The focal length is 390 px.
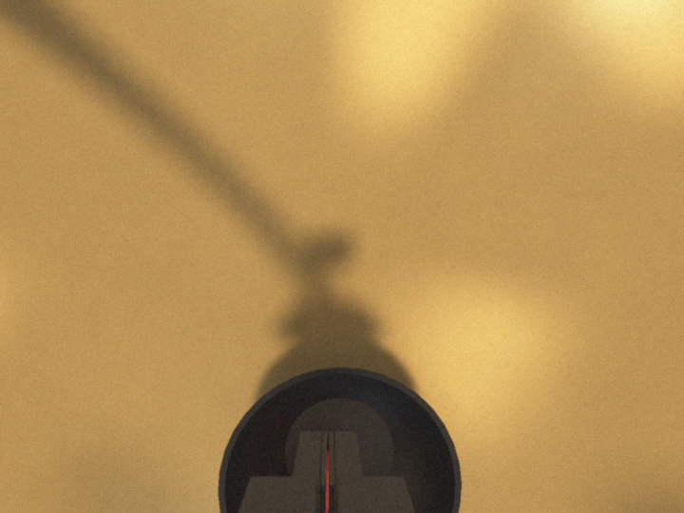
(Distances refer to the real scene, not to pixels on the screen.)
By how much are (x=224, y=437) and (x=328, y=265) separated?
11.1 centimetres

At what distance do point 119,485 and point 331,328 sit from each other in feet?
0.47

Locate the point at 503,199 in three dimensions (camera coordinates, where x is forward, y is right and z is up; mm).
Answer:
(216, 90, 32)

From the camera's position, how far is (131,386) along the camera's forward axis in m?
0.21

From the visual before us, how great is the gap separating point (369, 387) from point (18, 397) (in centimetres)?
19.0

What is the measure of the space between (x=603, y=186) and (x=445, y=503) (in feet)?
0.62

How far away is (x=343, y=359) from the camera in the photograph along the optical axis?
0.706 feet

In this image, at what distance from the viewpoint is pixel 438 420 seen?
18.0cm

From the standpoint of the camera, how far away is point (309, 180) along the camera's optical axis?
0.699ft

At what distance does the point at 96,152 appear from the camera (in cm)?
21.0

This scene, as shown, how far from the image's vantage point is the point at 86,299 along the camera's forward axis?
21.1 centimetres

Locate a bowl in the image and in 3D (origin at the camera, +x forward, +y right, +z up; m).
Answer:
(346, 405), at (0.212, 0.002, -0.081)

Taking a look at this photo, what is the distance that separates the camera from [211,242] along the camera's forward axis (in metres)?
0.21

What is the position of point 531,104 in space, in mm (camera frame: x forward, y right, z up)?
(216, 105, 84)

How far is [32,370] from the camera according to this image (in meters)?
0.21
